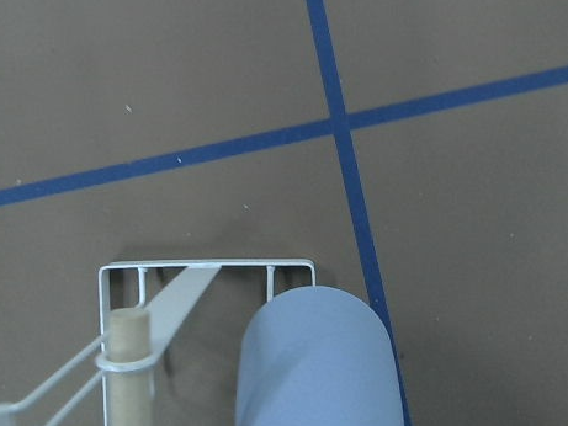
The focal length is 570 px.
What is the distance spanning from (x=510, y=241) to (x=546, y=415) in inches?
4.29

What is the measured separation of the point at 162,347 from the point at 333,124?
7.82 inches

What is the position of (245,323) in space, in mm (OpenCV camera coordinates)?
(-24, 69, 360)

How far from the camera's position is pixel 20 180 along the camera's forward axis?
1.182ft

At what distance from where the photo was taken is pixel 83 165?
0.358 m

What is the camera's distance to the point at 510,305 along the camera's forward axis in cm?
35.5

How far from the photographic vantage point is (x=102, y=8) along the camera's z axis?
347 millimetres

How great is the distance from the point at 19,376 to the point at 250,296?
16.2cm

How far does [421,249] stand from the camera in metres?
0.354

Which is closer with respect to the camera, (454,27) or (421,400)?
(454,27)

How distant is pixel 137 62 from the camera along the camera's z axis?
34.9 cm

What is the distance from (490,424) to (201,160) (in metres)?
0.241

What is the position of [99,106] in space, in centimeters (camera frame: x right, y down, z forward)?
(-11.6, -6.7, 35.3)

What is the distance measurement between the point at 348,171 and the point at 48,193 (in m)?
0.190

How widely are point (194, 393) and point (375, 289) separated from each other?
0.432ft

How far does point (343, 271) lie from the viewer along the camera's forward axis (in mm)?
357

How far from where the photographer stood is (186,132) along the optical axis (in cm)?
35.3

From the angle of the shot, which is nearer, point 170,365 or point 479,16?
point 479,16

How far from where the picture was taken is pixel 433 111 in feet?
1.133

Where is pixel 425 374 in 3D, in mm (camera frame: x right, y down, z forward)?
(87, 100, 361)

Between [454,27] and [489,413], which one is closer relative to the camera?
[454,27]
